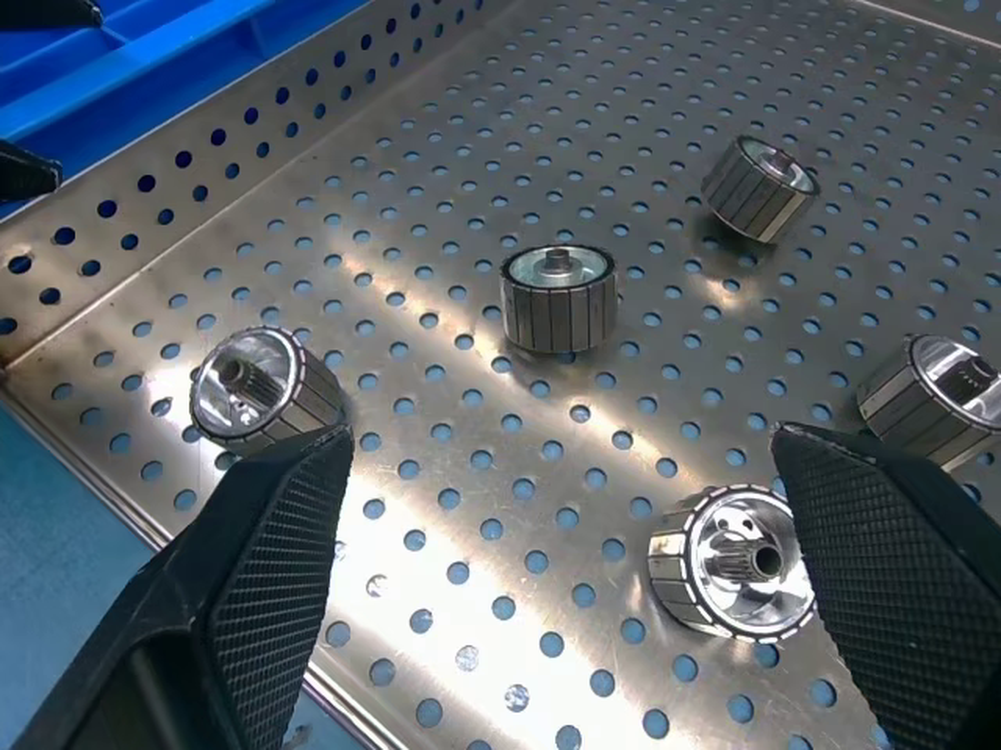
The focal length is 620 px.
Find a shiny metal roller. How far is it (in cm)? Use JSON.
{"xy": [756, 188], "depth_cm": 22.8}
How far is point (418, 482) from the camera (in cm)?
19.5
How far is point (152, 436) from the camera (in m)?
0.201
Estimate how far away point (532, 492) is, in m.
0.194
